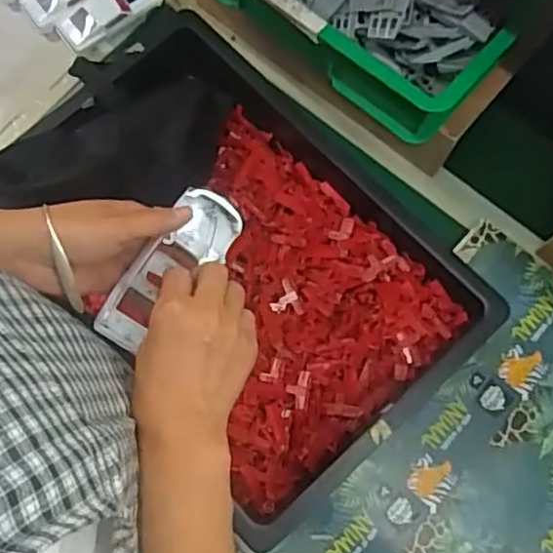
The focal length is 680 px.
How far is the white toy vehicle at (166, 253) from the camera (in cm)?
51.9
